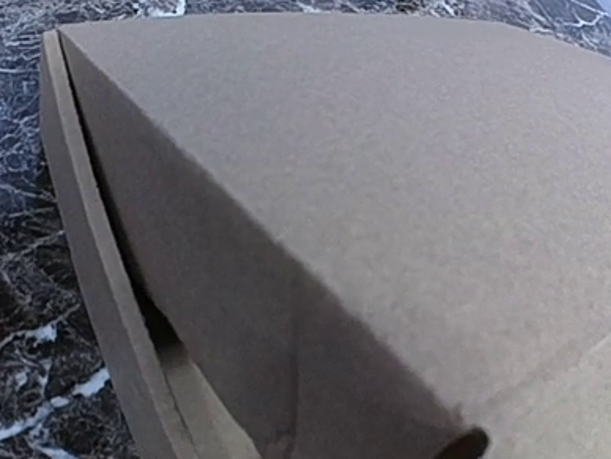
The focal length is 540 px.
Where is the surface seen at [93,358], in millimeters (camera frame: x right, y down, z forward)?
(-76, 47, 180)

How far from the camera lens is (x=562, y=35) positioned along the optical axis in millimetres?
498

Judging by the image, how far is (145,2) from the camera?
0.270 metres

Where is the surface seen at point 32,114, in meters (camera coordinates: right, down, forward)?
(-0.119, -0.050, 0.212)

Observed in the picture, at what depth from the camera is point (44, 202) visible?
198mm

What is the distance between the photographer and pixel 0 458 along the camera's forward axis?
0.492 feet

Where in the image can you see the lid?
(459, 185)

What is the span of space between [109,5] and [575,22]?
515mm

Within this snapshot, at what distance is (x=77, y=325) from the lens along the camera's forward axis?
0.600 feet

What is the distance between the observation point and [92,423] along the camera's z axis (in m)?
0.170

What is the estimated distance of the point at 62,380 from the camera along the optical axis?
0.172 metres

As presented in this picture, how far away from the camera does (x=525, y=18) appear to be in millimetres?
472
